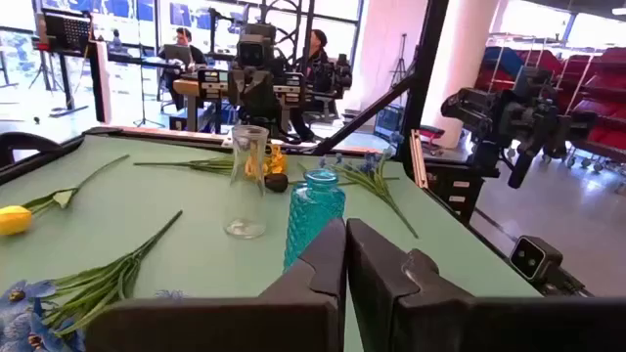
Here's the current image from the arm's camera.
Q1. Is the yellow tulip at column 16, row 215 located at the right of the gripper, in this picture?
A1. No

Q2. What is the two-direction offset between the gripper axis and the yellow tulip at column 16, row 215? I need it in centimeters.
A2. 35cm left; 10cm down

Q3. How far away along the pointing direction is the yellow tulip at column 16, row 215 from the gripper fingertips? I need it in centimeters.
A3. Roughly 22cm

